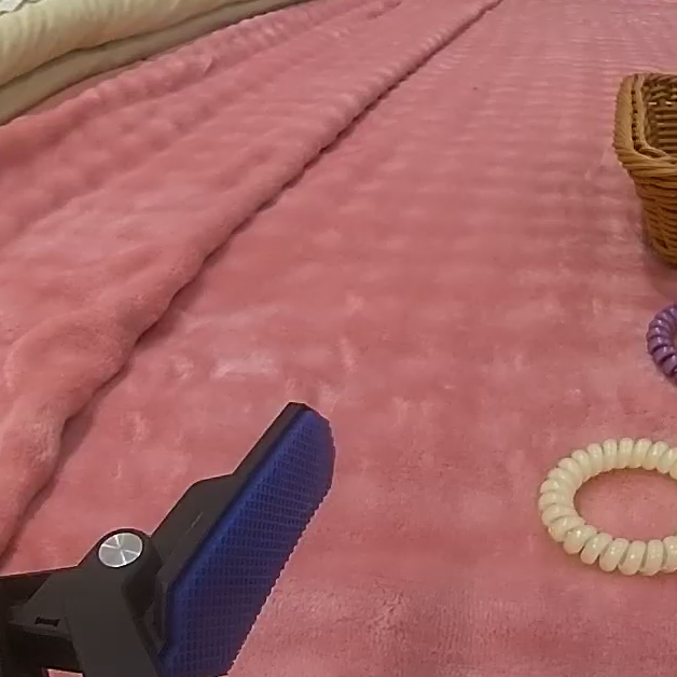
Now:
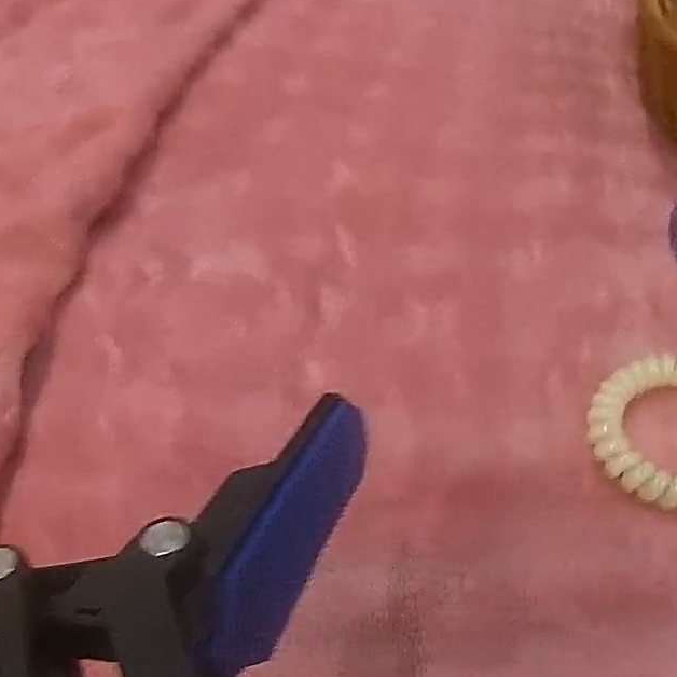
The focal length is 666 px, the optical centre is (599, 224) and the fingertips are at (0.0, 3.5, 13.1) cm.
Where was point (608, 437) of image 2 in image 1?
[554, 505]
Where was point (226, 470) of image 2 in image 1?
[188, 486]
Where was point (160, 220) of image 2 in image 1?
[196, 335]
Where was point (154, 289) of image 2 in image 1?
[183, 382]
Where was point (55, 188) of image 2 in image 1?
[109, 300]
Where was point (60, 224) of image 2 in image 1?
[110, 327]
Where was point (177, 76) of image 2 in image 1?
[223, 227]
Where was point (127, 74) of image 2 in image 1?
[180, 225]
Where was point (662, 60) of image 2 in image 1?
[644, 192]
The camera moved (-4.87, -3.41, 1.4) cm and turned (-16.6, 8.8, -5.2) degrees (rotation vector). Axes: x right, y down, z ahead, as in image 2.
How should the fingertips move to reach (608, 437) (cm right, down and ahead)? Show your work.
In image 1: (554, 505)
Lens distortion: large, but it mostly cancels out here
With the camera's turn undone = (554, 505) rotated by (16.6, -8.8, 5.2) degrees = (440, 292)
Shift in x = 440 − 608 = -168 px
Pixels from centre = 440 − 599 = -159 px
Depth = (focal length × move right − pixels from centre × move ahead) / shift = (666 × (-4.87) − (-159) × 1.4) / (-168) = (-3243.42 − (-222.6)) / (-168) = -3020.82 / (-168) = 18.0 cm
Right of the camera ≈ 0.2 cm
Down from the camera ≈ 6.0 cm
From the fingertips = (right, down, depth) − fingertips = (0.2, 6.0, 18.0) − (0.0, 3.5, 13.1) = (0.2, 2.5, 4.9) cm
Between the fingers? no
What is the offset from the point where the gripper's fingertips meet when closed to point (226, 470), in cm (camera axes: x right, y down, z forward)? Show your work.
In image 1: (188, 486)
Lens distortion: too large to triangulate
Estimated depth ≈ 14.1 cm
Right of the camera ≈ -9.5 cm
Down from the camera ≈ 6.2 cm
From the fingertips = (right, down, depth) − fingertips = (-9.5, 6.2, 14.1) − (0.0, 3.5, 13.1) = (-9.5, 2.7, 1.0) cm
Between the fingers? no
